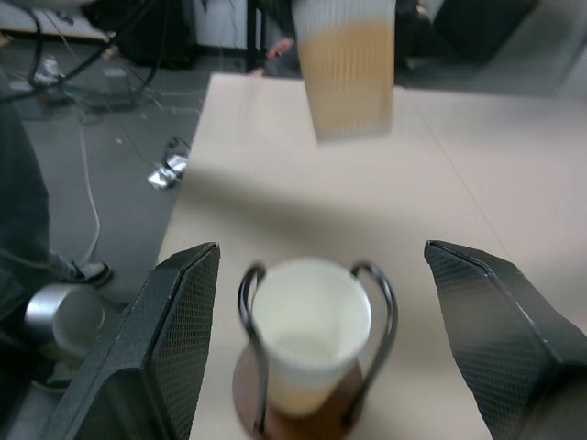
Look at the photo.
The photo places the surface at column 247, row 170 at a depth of 48.0 centimetres.
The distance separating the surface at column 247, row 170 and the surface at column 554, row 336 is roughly 43.9 centimetres.
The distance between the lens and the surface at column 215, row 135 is 53.8 centimetres.
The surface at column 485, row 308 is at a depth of 7.4 centimetres.
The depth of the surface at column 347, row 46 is 17.0 centimetres.
